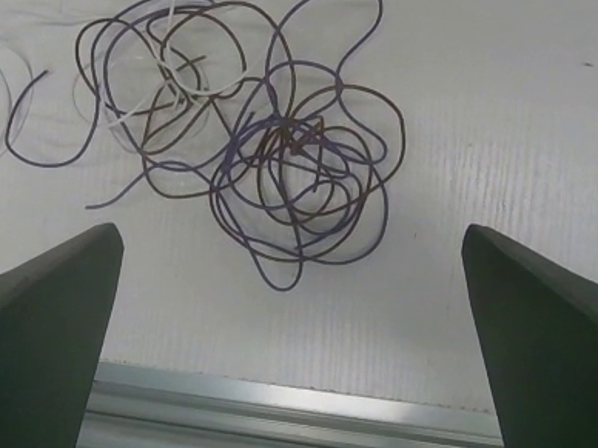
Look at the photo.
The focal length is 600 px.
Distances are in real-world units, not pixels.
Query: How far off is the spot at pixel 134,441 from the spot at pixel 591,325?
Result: around 320mm
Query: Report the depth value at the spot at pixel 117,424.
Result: around 358mm
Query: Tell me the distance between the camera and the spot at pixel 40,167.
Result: around 354mm
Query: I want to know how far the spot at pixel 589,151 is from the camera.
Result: around 321mm
